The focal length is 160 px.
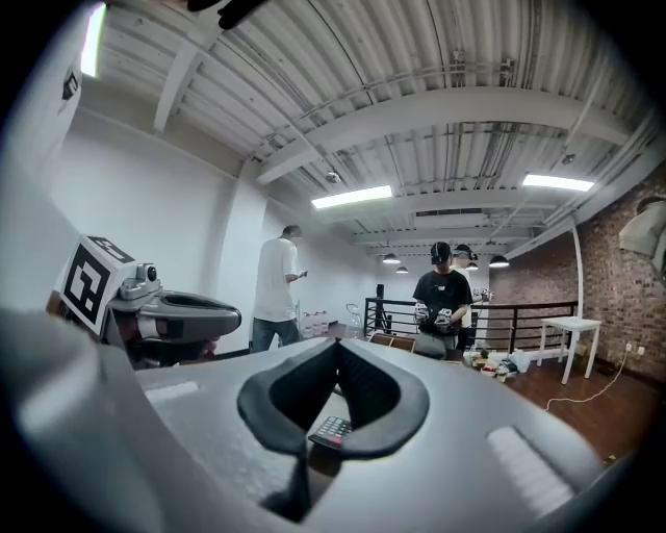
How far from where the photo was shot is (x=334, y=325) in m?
4.32

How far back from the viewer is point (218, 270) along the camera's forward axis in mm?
1725

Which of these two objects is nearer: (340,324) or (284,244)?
(284,244)

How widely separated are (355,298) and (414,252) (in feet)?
8.70

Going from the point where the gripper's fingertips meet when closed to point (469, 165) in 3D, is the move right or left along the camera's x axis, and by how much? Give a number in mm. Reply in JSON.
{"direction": "right", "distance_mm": 1939}

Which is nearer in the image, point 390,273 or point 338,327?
point 338,327

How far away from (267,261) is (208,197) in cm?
147.3

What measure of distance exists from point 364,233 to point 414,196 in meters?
2.42

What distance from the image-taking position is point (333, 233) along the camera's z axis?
428.0cm

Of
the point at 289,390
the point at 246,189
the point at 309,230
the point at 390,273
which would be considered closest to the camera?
the point at 289,390

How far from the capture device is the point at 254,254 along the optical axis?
7.041 feet

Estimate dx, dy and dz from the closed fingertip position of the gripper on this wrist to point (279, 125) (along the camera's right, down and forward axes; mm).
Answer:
(-691, -1724, 1377)

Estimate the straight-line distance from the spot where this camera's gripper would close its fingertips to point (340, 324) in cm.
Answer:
476.8

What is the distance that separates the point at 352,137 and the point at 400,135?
0.70 m

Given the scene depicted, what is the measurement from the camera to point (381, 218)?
384.6 centimetres

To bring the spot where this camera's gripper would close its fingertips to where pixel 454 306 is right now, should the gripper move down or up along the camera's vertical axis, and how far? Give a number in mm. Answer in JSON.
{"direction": "down", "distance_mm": 287}

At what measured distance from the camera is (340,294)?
456.2 centimetres

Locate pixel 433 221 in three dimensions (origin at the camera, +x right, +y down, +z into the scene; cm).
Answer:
(201.8, -87.0, 292.6)

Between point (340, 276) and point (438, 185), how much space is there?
3.31 metres

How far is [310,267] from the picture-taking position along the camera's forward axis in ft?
11.66

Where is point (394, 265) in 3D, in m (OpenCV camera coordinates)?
(2.177, 0.120, 5.673)

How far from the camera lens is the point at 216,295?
5.478 feet

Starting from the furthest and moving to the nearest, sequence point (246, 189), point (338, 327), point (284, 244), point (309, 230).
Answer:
point (338, 327), point (309, 230), point (246, 189), point (284, 244)

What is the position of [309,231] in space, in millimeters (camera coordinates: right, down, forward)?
(-623, -715, 3518)

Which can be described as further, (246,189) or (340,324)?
(340,324)

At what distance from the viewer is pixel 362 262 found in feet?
18.79

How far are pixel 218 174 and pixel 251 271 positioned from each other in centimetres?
150.3
